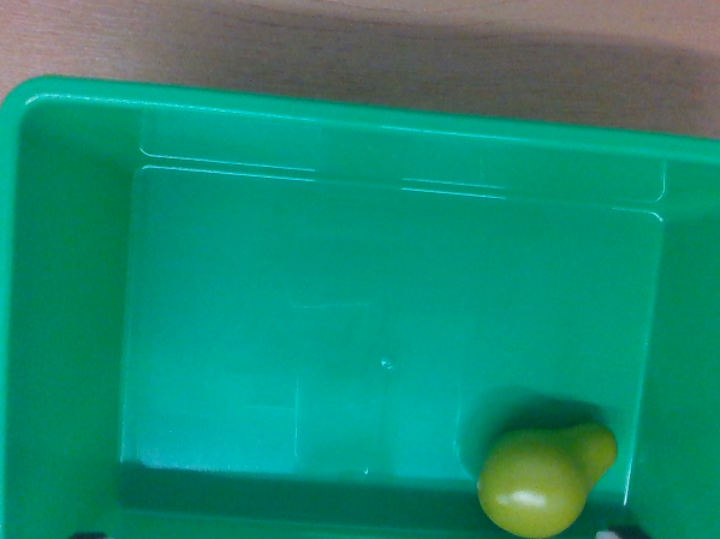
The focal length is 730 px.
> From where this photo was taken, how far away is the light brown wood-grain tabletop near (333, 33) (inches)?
18.0 inches
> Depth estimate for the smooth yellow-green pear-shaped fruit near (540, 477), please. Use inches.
16.9 inches
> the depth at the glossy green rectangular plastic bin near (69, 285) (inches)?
14.9 inches
